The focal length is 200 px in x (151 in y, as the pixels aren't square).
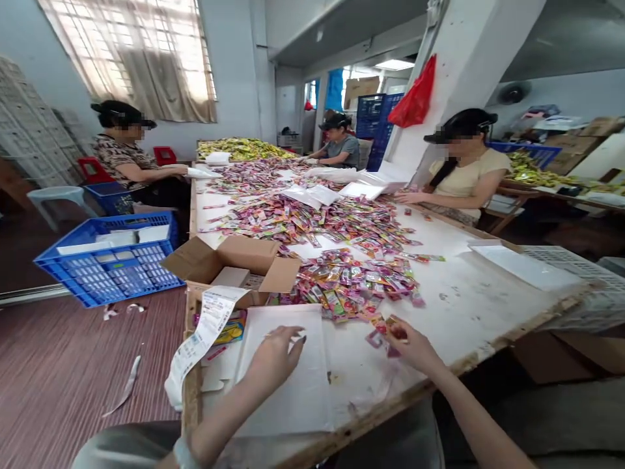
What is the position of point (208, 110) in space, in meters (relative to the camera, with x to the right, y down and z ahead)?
(-2.034, -3.194, 3.900)

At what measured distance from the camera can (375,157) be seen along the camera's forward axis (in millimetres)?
4033

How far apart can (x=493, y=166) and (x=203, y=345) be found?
1.402 meters

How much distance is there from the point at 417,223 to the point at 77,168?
5.110 metres

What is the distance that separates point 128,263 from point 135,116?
1115mm

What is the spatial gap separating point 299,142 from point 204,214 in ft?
16.216

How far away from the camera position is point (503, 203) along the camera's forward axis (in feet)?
7.444

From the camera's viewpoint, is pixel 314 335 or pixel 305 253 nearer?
pixel 314 335

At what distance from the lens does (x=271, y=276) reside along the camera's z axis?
1.616 feet

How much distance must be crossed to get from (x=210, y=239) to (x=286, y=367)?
68.4 cm

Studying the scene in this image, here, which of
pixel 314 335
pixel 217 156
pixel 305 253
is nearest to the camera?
pixel 314 335

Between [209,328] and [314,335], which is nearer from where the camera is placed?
[209,328]

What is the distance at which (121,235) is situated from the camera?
1.441 m

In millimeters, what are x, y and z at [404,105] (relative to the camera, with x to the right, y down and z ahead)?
(516, -963, 1149)

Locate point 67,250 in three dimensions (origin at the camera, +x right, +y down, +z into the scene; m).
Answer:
(-1.187, 0.103, 0.963)

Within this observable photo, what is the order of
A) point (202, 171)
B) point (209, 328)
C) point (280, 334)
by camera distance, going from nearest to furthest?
point (280, 334)
point (209, 328)
point (202, 171)

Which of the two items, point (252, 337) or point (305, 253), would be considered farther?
point (305, 253)

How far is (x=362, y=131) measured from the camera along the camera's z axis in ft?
13.801

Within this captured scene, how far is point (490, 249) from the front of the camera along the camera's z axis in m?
0.868

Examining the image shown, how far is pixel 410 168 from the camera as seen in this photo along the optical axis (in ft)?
4.525

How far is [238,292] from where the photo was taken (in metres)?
0.432

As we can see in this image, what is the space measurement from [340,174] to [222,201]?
88.4 centimetres

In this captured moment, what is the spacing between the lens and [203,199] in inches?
48.85
